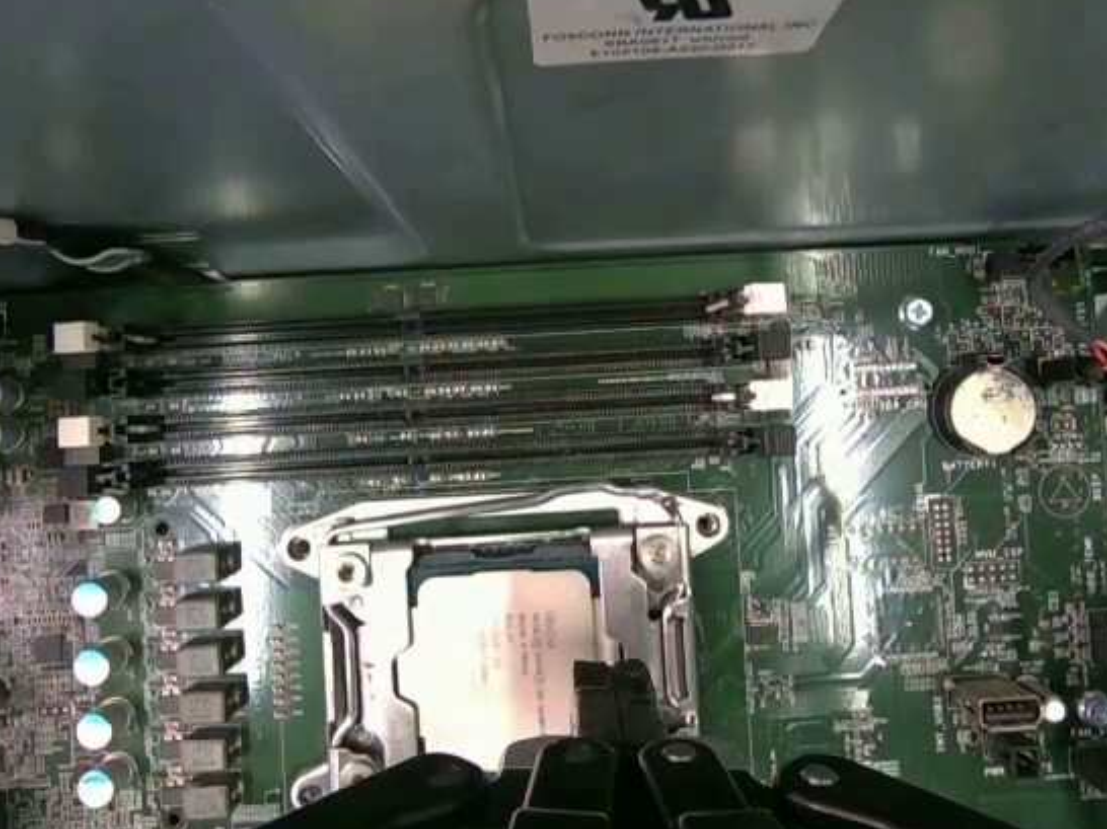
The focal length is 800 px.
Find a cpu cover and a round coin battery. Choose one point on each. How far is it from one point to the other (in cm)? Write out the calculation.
Cpu cover: at (637, 590), depth ~ 17.8 cm
Round coin battery: at (986, 408), depth ~ 18.2 cm
Gap across the image ~ 9.0 cm
Depth gap = 18.2 - 17.8 = 0.4 cm
Distance = sqrt(gap across the image**2 + depth gap**2) = sqrt(9.0**2 + 0.4**2) = 9.0 cm
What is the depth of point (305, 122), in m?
0.102
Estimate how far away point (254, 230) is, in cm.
15.9
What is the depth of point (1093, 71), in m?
0.097
